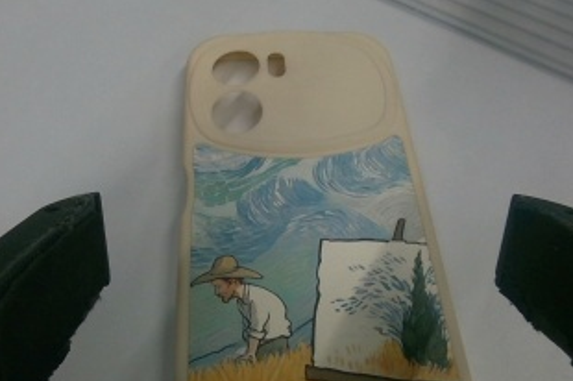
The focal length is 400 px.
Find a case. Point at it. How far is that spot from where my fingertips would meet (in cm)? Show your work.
Where the fingertips would meet: pixel (300, 208), depth: about 11.4 cm
Case: pixel (309, 228), depth: about 12.6 cm
Ahead = object depth - fingertip depth = 12.6 - 11.4 = 1.2 cm
Right of the fingertips: about 0.4 cm
Down from the fingertips: about 0.7 cm
Total distance = sqrt(ahead^2 + right^2 + down^2) = sqrt(1.2^2 + 0.4^2 + 0.7^2) = 1.4 cm
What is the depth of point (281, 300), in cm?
11.6
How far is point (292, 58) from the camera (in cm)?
15.8
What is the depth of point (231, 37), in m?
0.163
